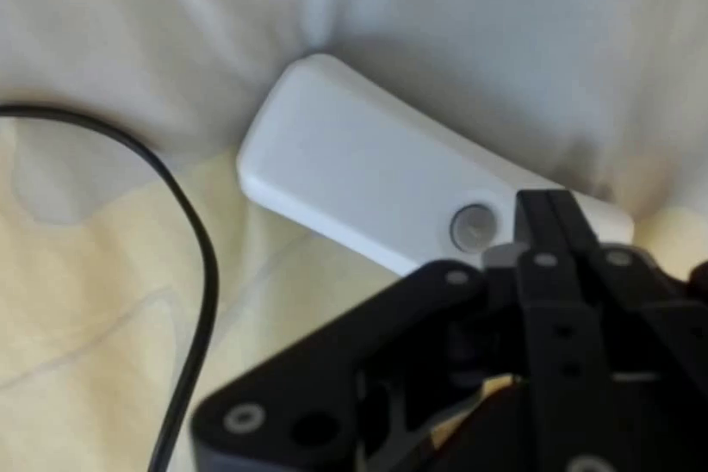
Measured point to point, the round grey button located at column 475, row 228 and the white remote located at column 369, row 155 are 38 millimetres apart.
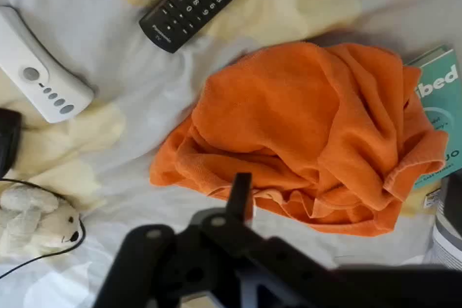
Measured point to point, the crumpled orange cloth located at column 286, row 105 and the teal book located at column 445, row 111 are 269 millimetres apart.
